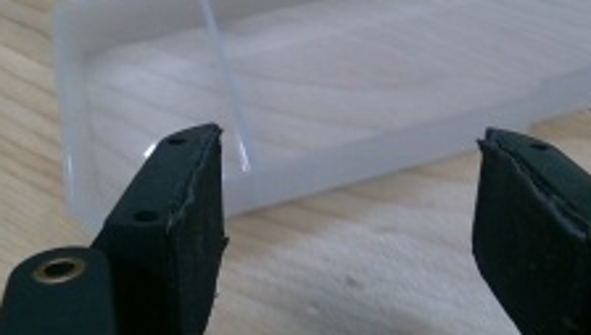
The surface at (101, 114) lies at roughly 0.166 metres from the camera.
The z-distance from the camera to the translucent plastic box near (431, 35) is 0.176 metres.
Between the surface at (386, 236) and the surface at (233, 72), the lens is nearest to the surface at (386, 236).
